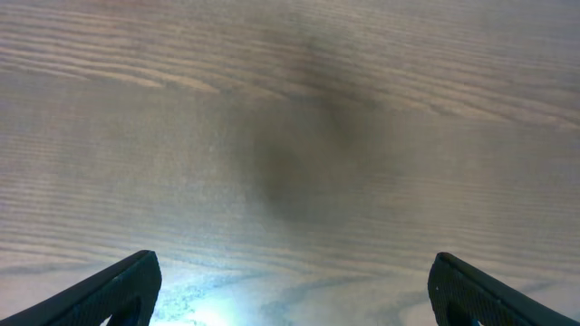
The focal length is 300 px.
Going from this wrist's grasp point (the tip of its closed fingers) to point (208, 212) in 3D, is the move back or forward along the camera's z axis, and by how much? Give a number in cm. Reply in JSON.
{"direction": "forward", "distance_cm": 19.4}

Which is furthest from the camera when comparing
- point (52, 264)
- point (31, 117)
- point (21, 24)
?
point (21, 24)

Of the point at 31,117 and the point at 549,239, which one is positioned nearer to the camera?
the point at 31,117

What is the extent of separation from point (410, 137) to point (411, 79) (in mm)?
74

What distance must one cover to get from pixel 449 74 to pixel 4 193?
490 mm

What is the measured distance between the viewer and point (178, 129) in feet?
1.003

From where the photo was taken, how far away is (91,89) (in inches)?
12.03

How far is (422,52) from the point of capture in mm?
363

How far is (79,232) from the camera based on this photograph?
272 mm

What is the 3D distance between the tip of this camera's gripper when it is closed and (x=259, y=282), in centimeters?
20.3

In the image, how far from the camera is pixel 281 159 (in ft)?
1.018

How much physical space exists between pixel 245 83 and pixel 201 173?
4.33 inches

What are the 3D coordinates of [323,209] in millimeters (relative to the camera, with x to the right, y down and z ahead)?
(32, 47, 303)

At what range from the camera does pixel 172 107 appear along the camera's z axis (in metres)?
0.311

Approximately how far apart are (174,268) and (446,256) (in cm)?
25.3

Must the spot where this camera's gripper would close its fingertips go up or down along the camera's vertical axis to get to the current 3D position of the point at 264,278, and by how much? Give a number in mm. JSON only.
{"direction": "down", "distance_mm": 76}

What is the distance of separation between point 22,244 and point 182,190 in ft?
0.481

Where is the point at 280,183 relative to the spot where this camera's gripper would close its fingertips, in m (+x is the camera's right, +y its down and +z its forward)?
(-0.011, -0.013, 0.209)

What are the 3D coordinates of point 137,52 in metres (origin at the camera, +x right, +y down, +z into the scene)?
(-0.170, -0.122, 0.321)

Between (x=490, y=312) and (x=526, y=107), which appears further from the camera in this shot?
(x=526, y=107)

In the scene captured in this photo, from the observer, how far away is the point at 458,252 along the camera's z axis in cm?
30.8

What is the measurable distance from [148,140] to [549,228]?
44.6 cm

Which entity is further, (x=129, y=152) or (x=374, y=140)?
(x=374, y=140)

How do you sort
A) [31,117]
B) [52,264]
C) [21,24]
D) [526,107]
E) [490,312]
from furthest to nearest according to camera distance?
[526,107], [21,24], [31,117], [52,264], [490,312]

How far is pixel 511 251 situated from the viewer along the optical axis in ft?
1.031

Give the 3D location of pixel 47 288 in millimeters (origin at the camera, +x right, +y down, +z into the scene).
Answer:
(-217, 111, 259)

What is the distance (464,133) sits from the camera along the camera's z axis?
1.123ft
